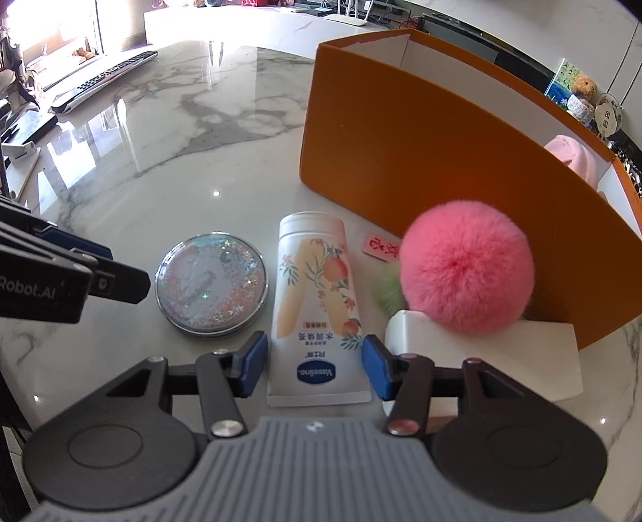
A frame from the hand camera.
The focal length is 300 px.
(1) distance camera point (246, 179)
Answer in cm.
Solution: 23.8 cm
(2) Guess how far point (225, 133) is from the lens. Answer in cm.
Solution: 27.2 cm
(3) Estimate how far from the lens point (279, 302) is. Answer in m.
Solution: 0.165 m
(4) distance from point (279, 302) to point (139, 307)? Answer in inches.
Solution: 3.7 in
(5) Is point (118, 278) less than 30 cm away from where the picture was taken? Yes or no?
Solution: Yes
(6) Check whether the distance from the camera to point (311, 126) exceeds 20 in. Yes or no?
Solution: No
